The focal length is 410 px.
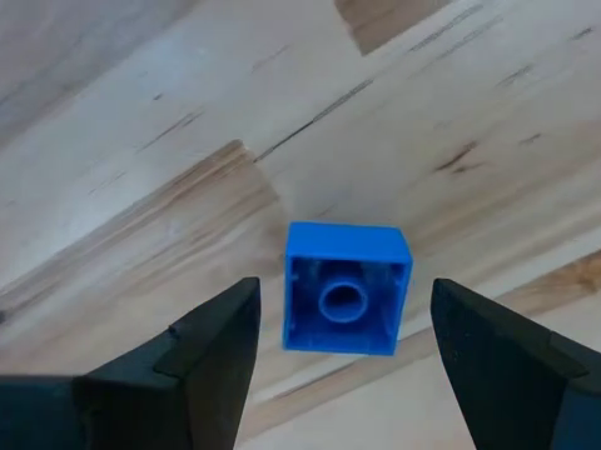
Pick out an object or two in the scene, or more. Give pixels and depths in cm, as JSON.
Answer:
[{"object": "blue block", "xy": [343, 290], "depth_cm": 11.6}]

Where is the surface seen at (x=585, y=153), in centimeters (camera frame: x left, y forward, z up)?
(-8.0, 11.0, 2.0)

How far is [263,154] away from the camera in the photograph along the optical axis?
0.375 feet

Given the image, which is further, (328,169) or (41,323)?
(41,323)

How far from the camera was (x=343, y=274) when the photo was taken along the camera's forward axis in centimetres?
11.1

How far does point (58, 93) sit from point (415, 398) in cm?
15.5

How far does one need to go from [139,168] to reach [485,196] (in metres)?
0.10

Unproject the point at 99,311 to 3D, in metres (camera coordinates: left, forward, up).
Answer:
(0.069, 0.140, -0.030)

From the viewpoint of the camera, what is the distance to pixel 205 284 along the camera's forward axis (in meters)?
0.13

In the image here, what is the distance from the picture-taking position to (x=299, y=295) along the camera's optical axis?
0.12 metres

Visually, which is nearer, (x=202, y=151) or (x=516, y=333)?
(x=516, y=333)

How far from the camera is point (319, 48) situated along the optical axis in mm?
102

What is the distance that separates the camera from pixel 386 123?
0.358 ft

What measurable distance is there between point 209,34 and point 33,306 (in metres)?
0.11

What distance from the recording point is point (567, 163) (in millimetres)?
112

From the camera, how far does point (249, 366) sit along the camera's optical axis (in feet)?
0.31

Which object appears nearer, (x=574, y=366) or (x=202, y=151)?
(x=574, y=366)

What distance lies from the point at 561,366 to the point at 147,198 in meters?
0.11
